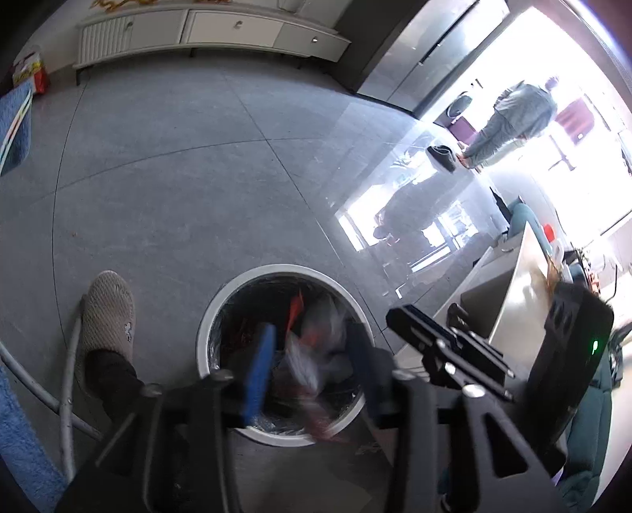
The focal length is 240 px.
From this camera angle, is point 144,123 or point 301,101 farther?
point 301,101

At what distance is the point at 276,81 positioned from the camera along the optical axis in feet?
3.628

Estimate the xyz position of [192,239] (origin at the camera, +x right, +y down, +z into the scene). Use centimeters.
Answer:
(-30.4, -6.7, 55.8)

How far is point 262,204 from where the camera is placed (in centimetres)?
69.7

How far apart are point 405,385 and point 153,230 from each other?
63.6cm

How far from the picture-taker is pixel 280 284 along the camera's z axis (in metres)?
0.359

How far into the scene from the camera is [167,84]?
2.458 feet

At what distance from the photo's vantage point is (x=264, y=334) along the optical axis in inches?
4.35

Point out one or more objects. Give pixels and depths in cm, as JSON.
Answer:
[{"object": "white bin", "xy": [206, 336], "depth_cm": 25.6}]

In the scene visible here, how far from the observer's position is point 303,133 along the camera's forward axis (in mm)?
957

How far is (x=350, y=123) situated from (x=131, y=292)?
1322 mm

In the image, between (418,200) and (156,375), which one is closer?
(156,375)

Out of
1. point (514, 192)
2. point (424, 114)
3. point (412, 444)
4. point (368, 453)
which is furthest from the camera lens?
point (514, 192)

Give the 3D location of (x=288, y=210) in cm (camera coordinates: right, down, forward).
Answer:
(-7.4, -16.9, 73.1)

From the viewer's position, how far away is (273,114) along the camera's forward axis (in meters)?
0.934

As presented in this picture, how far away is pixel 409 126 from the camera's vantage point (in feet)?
5.680

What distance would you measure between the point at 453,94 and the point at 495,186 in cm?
152.7

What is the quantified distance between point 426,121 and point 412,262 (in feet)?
7.081
